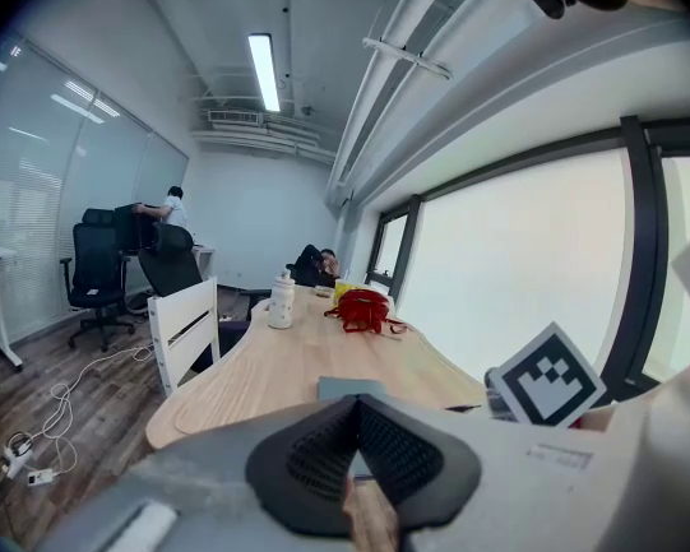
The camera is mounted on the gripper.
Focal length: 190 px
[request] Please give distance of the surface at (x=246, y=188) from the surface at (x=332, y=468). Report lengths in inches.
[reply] 157.7 in
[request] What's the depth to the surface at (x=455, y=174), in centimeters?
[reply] 116.9 cm
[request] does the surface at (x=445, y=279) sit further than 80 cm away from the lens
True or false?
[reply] true
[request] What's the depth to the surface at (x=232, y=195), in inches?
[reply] 124.7 in
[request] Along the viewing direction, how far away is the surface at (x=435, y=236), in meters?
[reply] 1.502 m
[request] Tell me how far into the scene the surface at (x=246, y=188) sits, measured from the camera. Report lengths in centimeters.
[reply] 320.7 cm
